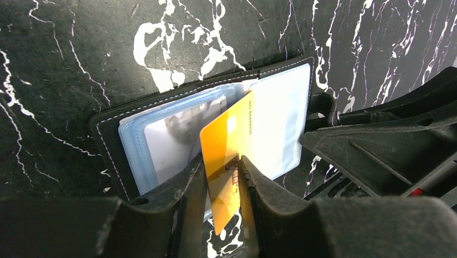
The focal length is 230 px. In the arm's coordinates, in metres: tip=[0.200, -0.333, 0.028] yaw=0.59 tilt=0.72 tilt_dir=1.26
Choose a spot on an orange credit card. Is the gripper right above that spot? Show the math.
Orange credit card: at (226, 135)
Going straight down, the gripper lands at: (220, 158)
Offset right in the picture: about 0.000 m
Offset up in the picture: about 0.019 m
Picture right, in the arm's axes = (cos(yaw), sin(yaw)) = (cos(0.59), sin(0.59)) = (0.831, 0.556)
Picture up, in the arm's axes = (-sin(yaw), cos(yaw)) = (-0.556, 0.831)
Move = offset right * picture right + offset up * picture up = 0.000 * (0.831, 0.556) + 0.019 * (-0.556, 0.831) = (-0.011, 0.016) m
New position = tip + move = (0.200, -0.333) + (-0.011, 0.016) = (0.189, -0.317) m
Length of the move = sqrt((-0.011)^2 + 0.016^2) = 0.019 m
Lined up (within 0.02 m)? 0.019 < 0.02, so yes
